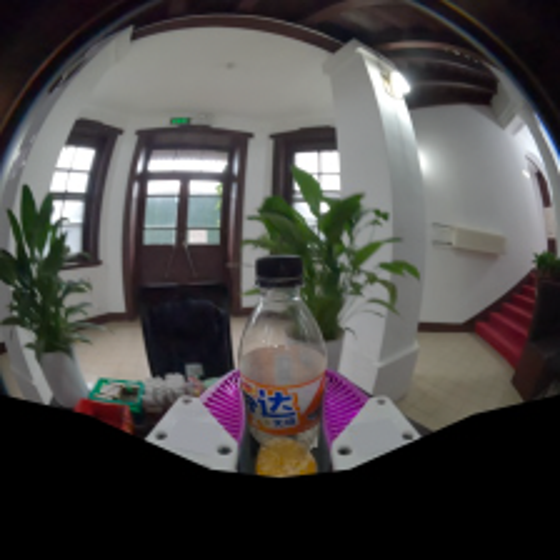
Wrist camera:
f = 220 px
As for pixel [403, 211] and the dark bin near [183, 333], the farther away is pixel [403, 211].
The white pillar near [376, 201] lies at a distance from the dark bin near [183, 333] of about 117.7 cm.
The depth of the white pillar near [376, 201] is 109.6 cm.
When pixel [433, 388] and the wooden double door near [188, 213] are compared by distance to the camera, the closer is pixel [433, 388].
